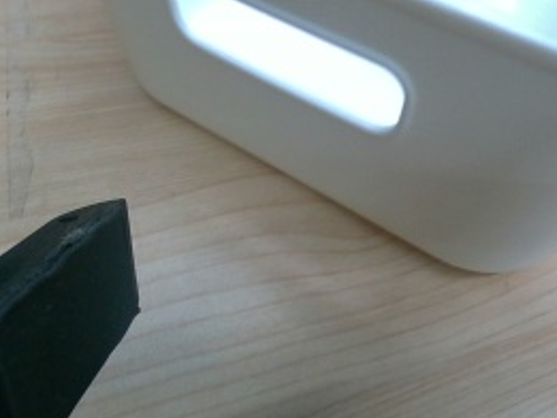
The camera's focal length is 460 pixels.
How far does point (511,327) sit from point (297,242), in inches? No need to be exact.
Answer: About 3 in, straight-line.
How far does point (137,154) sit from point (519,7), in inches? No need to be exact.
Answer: About 8 in, straight-line.
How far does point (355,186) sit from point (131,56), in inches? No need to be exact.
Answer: About 4 in, straight-line.
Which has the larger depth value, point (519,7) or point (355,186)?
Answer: Point (519,7), it's more distant.
